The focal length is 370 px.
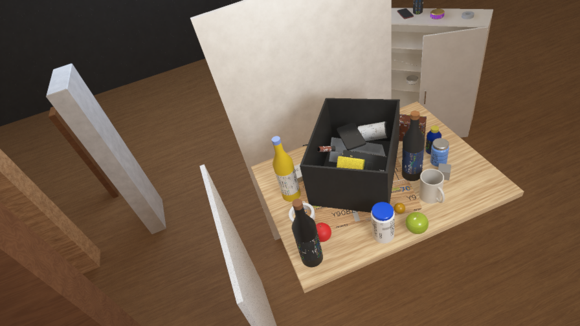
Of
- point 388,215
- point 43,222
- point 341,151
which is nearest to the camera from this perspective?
point 388,215

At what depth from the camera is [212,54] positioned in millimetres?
1557

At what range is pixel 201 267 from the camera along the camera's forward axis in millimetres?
2447

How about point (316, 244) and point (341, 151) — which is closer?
point (316, 244)

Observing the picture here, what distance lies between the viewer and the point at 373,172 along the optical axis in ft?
4.01

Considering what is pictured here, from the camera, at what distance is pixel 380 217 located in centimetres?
118.4

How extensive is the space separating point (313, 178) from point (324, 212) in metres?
0.17

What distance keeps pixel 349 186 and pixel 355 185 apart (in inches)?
1.00

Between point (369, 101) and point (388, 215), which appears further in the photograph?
point (369, 101)

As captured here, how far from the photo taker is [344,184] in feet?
4.28

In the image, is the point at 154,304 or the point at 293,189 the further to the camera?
the point at 154,304

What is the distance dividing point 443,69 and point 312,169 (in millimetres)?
1599

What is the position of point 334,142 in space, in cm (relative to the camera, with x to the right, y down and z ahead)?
(19.1, -8.6, 158.3)

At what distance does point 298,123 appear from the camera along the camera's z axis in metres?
1.95

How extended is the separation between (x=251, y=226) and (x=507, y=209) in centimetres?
165.4

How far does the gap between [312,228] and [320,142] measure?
0.47 metres

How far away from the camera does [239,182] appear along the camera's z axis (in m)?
2.94

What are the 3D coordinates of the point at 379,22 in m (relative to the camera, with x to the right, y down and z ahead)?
(0.417, -0.652, 1.739)

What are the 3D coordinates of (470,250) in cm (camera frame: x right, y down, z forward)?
(105.2, 51.2, 218.1)

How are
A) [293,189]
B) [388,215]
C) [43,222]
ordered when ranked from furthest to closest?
[43,222], [293,189], [388,215]

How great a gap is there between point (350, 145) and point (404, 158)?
0.20 meters

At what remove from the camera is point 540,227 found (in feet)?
7.22

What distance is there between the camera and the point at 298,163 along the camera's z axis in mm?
1636
